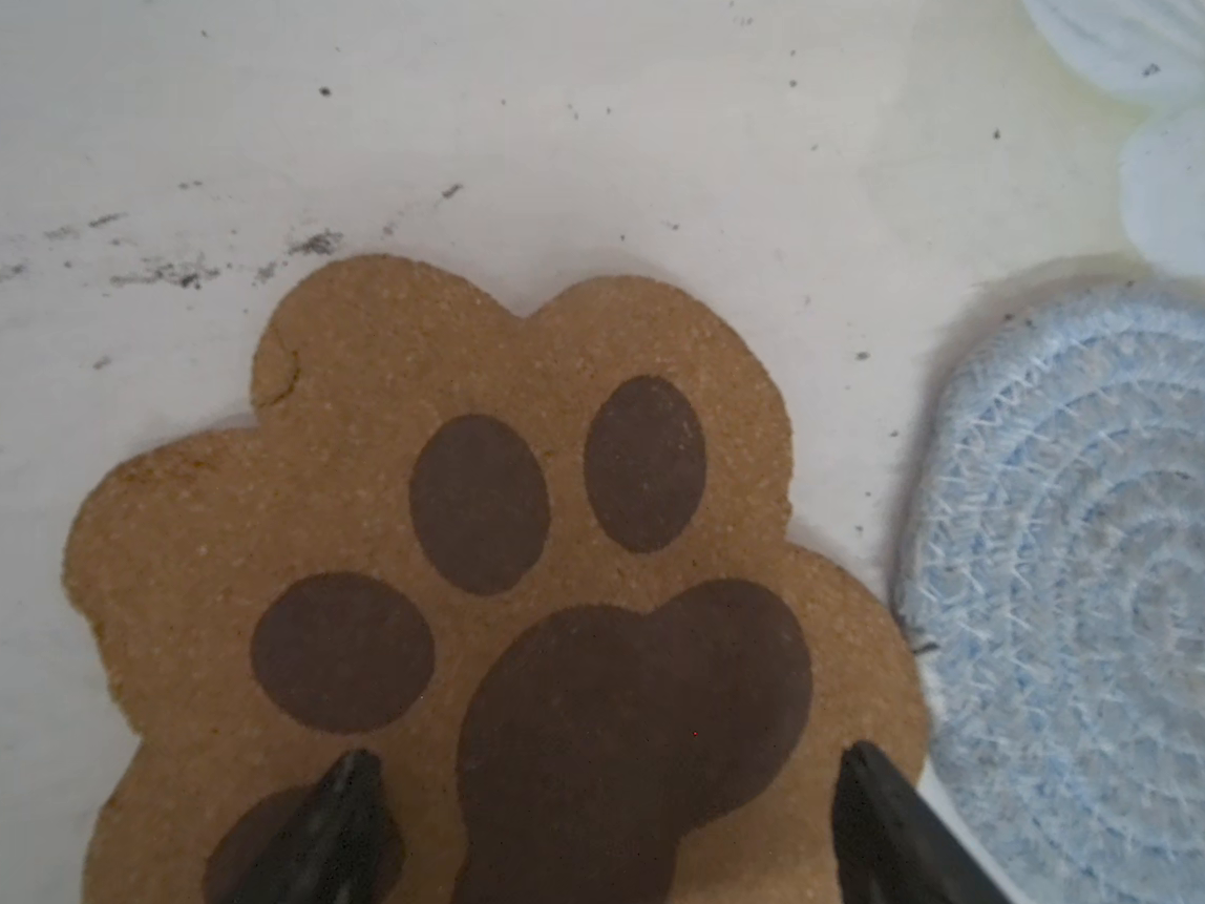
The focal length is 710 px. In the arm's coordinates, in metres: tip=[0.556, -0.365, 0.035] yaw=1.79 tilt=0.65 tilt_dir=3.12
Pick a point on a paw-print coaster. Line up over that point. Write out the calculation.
Paw-print coaster: pixel (483, 612)
Where the gripper would land: (594, 771)
Error right in the image ≈ -0.017 m
Error up in the image ≈ 0.021 m
Image right, in the arm's axes = (cos(yaw), sin(yaw)) = (cos(1.79), sin(1.79)) = (-0.217, 0.976)
Image up, in the arm's axes = (-sin(yaw), cos(yaw)) = (-0.976, -0.217)
Move = error right · image right + error up · image up = -0.017 · (-0.217, 0.976) + 0.021 · (-0.976, -0.217) = (-0.017, -0.021) m
New position = tip + move = (0.556, -0.365) + (-0.017, -0.021) = (0.539, -0.386) m
Length of the move = √((-0.017)² + (-0.021)²) = 0.027 m
Already lined up (within 0.02 m)? 0.027 ≥ 0.02, so no
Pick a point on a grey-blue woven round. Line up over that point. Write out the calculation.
Grey-blue woven round: pixel (1160, 633)
Where the gripper would land: (594, 771)
Error right in the image ≈ 0.101 m
Error up in the image ≈ 0.015 m
Image right, in the arm's axes = (cos(yaw), sin(yaw)) = (cos(1.79), sin(1.79)) = (-0.217, 0.976)
Image up, in the arm's axes = (-sin(yaw), cos(yaw)) = (-0.976, -0.217)
Move = error right · image right + error up · image up = 0.101 · (-0.217, 0.976) + 0.015 · (-0.976, -0.217) = (-0.037, 0.095) m
New position = tip + move = (0.556, -0.365) + (-0.037, 0.095) = (0.519, -0.270) m
Length of the move = √((-0.037)² + 0.095²) = 0.102 m
Already lined up (within 0.02 m)? 0.102 ≥ 0.02, so no
